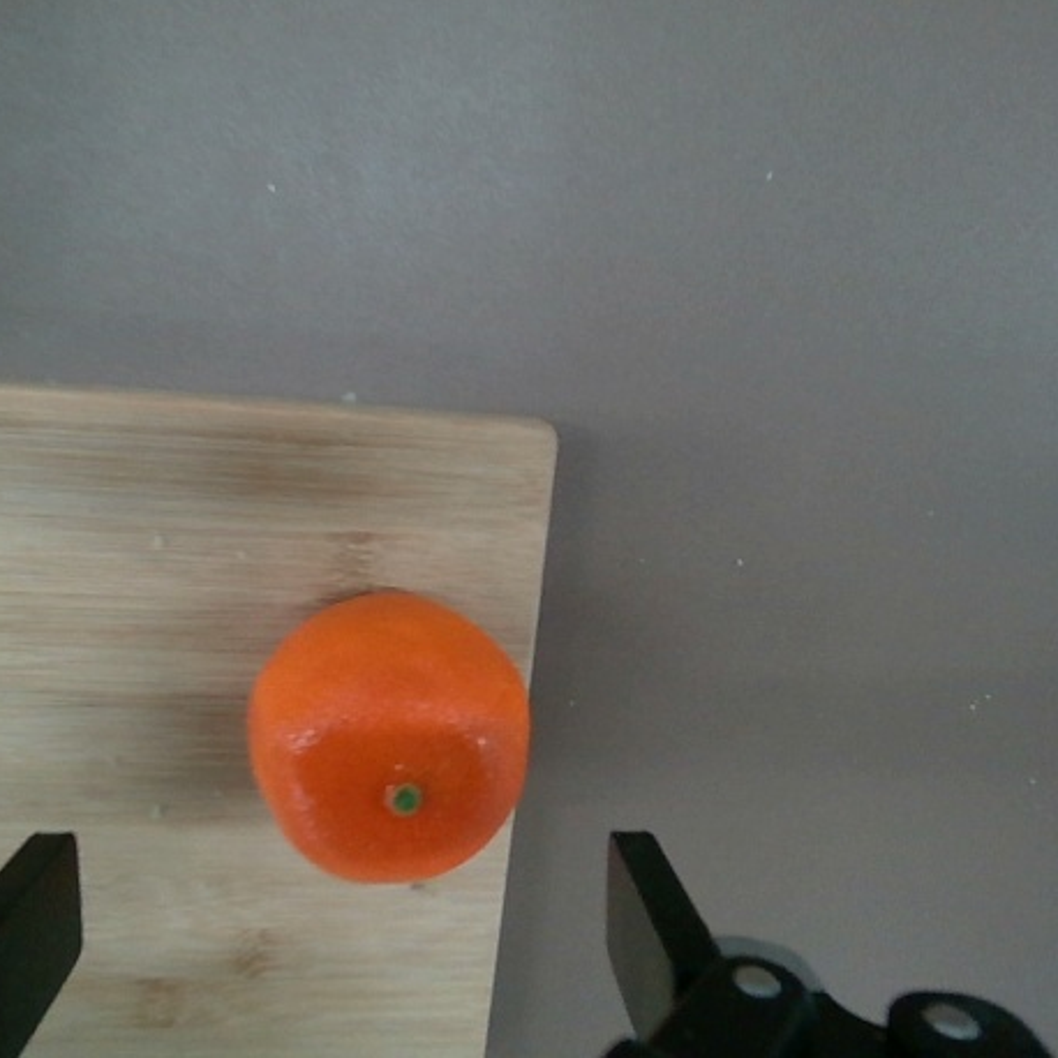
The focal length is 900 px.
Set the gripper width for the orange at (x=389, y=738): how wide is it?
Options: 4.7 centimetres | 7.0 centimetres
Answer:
7.0 centimetres
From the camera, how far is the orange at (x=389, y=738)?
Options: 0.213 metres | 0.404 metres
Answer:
0.213 metres
